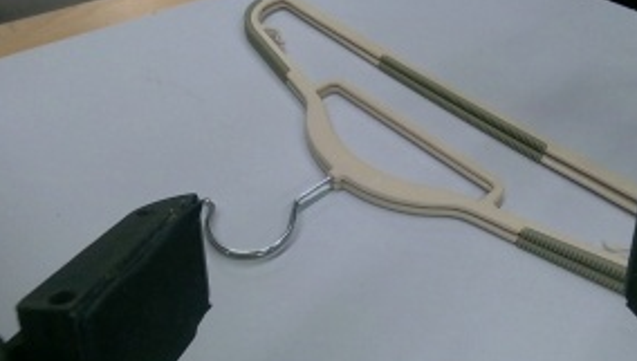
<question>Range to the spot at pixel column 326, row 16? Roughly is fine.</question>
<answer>approximately 43 cm</answer>
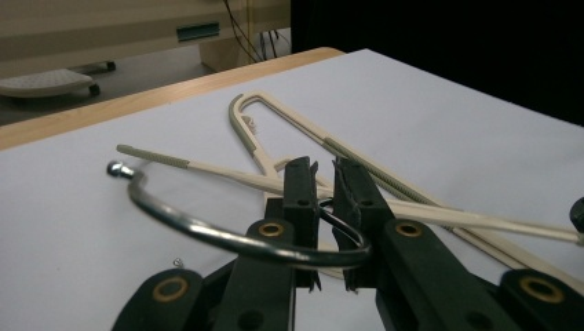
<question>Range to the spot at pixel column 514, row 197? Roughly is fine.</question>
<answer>approximately 28 cm</answer>
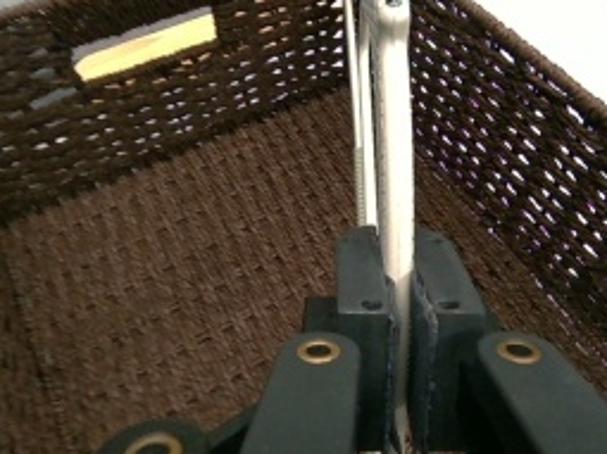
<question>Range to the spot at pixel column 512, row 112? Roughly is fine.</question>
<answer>approximately 24 cm</answer>
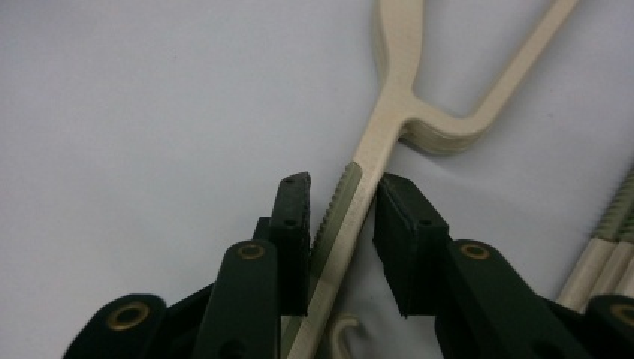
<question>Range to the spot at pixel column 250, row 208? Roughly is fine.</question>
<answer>approximately 12 cm</answer>
